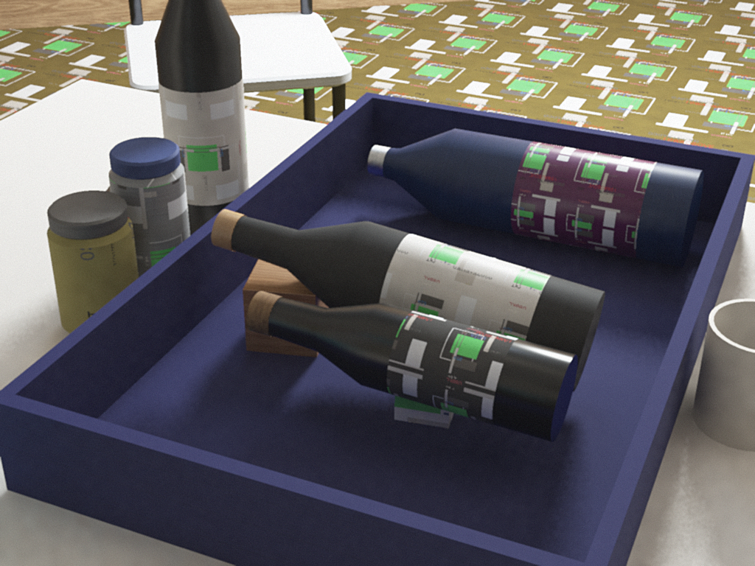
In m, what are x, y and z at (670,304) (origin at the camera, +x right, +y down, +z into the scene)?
(0.251, 0.018, 0.977)

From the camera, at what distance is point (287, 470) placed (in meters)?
0.79

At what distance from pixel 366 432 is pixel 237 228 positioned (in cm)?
19.1

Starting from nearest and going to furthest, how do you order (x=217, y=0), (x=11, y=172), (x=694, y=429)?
1. (x=694, y=429)
2. (x=217, y=0)
3. (x=11, y=172)

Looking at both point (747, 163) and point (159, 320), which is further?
point (747, 163)

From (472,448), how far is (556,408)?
0.314 feet

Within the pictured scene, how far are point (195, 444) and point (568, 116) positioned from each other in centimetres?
263.5

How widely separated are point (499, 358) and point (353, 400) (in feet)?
0.50

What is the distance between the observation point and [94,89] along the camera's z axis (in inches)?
55.84

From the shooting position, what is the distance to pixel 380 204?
3.737ft

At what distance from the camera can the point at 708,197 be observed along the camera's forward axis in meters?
1.10

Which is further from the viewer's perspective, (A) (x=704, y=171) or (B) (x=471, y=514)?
(A) (x=704, y=171)

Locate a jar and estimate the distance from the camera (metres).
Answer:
[89,253], 0.882 metres

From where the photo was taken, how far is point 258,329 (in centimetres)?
81.6

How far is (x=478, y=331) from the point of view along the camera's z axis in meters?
0.77

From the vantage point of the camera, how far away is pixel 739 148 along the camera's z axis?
3.09 m

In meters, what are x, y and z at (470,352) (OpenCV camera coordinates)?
(0.061, 0.046, 0.748)

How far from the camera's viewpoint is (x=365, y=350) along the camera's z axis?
0.77 meters
